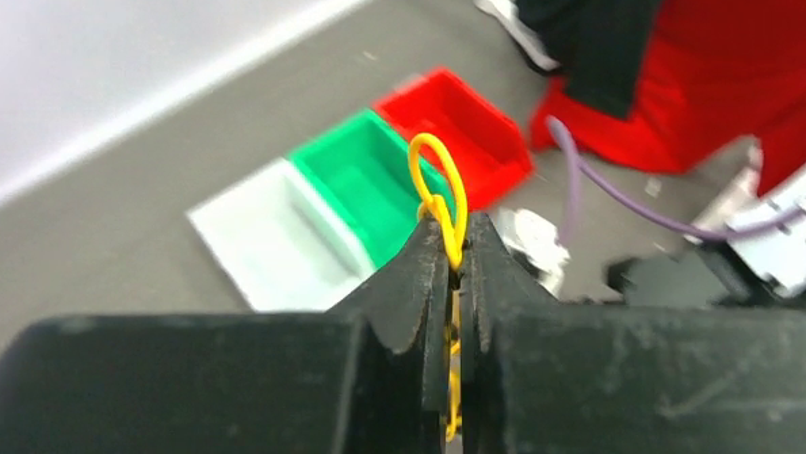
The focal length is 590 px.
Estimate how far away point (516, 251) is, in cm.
38.9
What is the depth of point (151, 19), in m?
0.736
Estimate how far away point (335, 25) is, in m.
0.941
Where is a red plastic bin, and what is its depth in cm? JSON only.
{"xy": [435, 107], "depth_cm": 80.9}
